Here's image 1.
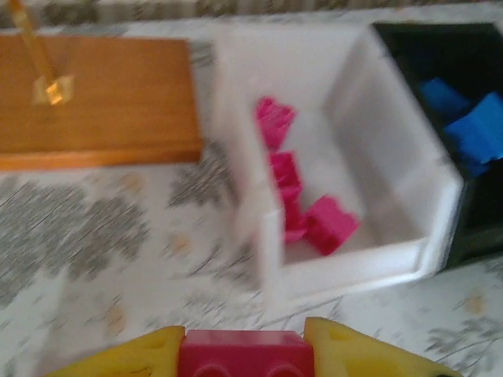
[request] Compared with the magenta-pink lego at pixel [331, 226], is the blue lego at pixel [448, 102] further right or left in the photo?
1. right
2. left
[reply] 1. right
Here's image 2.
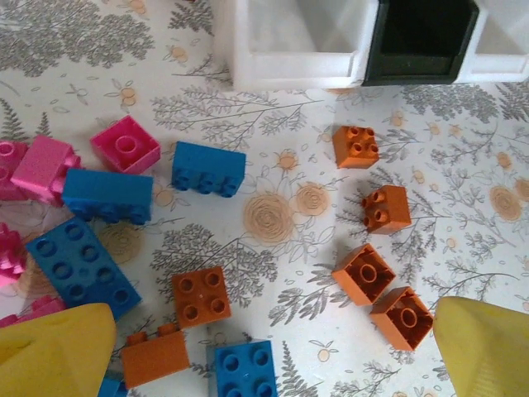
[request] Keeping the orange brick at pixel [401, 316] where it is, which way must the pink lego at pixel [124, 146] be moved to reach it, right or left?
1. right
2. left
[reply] 1. right
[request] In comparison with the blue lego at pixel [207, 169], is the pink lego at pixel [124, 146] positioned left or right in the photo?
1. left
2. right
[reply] 1. left
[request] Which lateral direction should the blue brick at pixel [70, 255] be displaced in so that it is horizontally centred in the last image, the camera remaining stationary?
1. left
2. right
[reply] 2. right
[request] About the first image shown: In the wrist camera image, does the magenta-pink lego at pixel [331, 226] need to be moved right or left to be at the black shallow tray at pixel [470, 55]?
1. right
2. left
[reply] 1. right
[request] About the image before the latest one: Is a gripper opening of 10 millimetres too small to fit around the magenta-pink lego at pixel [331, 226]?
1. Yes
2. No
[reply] 1. Yes
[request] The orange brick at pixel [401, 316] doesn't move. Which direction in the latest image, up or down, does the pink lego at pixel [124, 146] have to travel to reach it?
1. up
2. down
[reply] 2. down
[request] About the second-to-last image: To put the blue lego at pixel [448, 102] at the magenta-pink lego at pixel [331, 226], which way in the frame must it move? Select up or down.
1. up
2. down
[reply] 2. down
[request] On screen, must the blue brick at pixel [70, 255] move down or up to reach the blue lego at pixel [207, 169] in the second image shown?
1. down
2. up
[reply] 2. up
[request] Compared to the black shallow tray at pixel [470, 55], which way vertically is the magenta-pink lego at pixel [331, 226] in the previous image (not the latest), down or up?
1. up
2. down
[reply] 2. down
